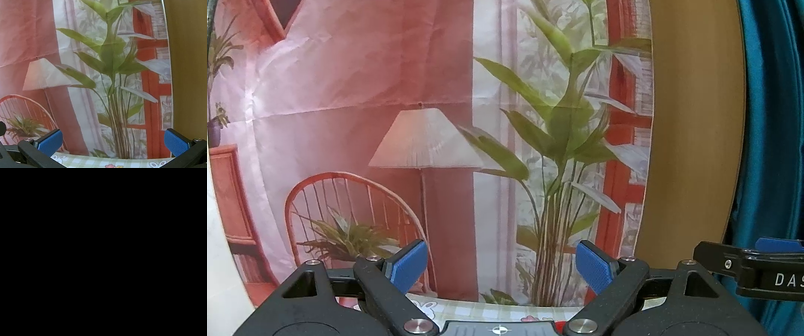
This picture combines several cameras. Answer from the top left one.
Input: Tell me the distance from the camera to the checked tablecloth at column 87, row 162.
[1] 24.5in [2] 49.8in [3] 17.2in [4] 34.9in
Output: 1
Input: Could you estimate how far the tan wooden panel at column 204, row 52 is from the camera?
[1] 38.5in [2] 9.1in [3] 79.4in [4] 18.7in
Output: 4
Input: Compute the depth of the spot at pixel column 25, row 71 in camera coordinates.
[1] 11.7in [2] 23.8in
Output: 2
